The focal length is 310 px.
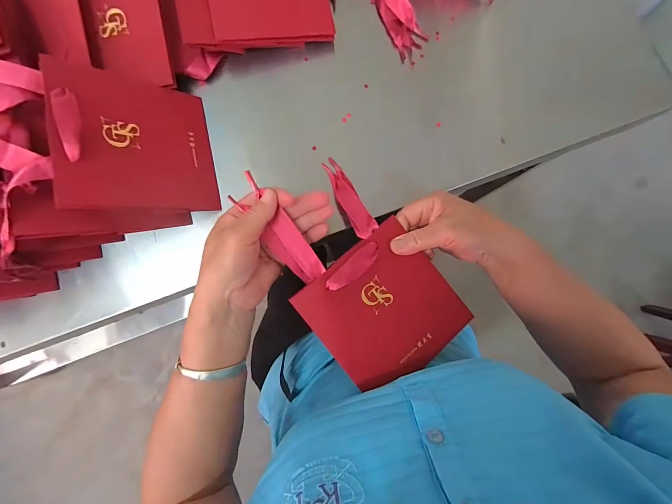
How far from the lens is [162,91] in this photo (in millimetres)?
330

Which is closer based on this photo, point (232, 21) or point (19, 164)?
point (19, 164)

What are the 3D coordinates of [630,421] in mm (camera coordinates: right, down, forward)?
(219, 126, 228)

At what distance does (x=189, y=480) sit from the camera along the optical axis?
10.40 inches

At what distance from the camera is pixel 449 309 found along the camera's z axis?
0.32m

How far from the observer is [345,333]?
29.1cm

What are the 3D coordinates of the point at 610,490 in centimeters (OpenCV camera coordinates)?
(15.5, 13.5, 17.4)

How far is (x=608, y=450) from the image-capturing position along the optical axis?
0.19m

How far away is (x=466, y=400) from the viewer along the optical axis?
245mm

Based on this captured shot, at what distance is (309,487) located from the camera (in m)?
0.20

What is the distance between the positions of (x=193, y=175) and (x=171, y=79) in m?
0.11

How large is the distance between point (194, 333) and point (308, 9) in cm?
38.7

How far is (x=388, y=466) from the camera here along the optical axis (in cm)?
21.3

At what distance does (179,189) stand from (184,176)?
17 millimetres

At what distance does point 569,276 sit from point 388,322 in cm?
19.1

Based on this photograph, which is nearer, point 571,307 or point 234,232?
point 234,232

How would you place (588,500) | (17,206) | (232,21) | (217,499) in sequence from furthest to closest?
1. (232,21)
2. (217,499)
3. (17,206)
4. (588,500)

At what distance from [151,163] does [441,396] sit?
34.4cm

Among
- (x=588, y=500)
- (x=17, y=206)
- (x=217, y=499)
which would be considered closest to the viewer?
(x=588, y=500)

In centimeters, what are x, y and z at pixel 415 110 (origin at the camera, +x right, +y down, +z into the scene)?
(12.6, -22.3, 48.5)

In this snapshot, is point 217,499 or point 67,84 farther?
point 217,499

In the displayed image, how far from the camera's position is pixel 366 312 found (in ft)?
0.98

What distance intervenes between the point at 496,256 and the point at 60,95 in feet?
1.39
